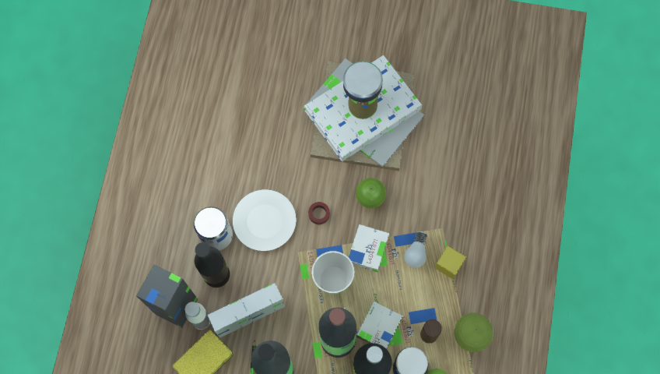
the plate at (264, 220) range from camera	2.19 metres
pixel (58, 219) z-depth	2.90 metres
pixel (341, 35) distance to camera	2.33 metres
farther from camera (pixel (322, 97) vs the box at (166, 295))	pixel (322, 97)
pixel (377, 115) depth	2.20 metres
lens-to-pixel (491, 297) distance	2.13 metres
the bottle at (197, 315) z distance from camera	2.01 metres
